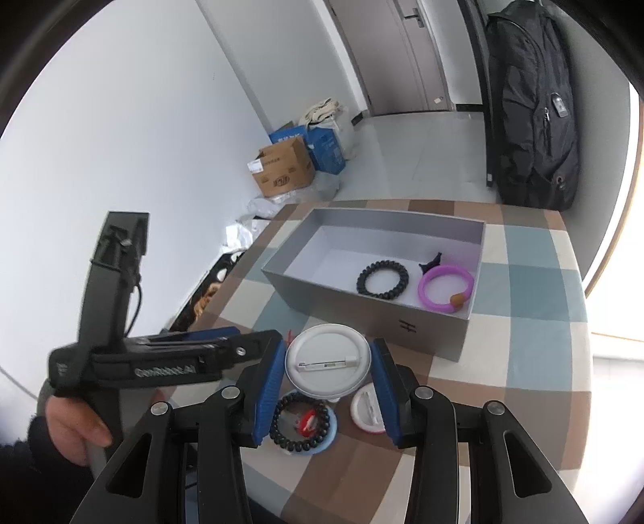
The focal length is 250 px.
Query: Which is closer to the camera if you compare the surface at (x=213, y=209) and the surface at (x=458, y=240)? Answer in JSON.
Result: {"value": "surface at (x=458, y=240)"}
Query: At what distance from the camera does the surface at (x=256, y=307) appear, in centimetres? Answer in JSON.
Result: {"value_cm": 28.9}
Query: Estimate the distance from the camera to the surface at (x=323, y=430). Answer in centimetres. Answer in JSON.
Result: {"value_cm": 15.6}
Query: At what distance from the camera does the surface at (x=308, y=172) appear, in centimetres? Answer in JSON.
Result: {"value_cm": 113.6}
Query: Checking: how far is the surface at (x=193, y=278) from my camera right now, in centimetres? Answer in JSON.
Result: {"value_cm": 101.5}
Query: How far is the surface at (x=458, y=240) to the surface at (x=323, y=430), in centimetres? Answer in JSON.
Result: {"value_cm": 19.2}
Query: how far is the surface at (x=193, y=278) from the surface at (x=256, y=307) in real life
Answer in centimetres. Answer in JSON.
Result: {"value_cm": 89.9}
